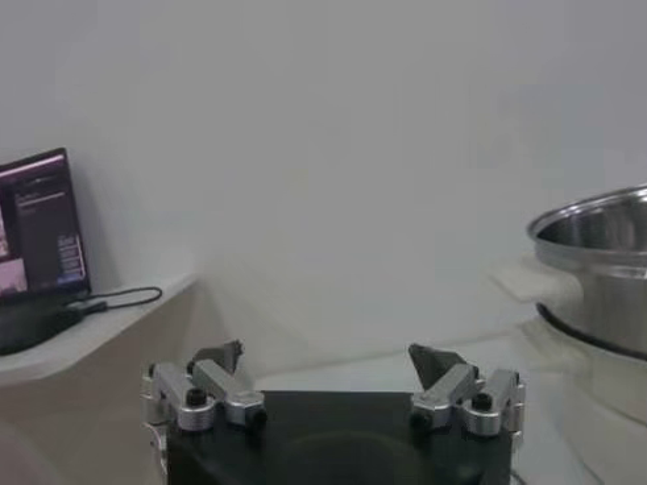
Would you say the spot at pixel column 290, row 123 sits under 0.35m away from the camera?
no
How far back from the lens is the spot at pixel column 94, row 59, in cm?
74.2cm
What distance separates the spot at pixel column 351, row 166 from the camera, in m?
0.695m
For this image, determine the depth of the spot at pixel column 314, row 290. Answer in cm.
73.4cm
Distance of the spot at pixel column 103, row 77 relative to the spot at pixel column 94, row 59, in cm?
3.4cm
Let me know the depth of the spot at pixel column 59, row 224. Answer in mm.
755mm
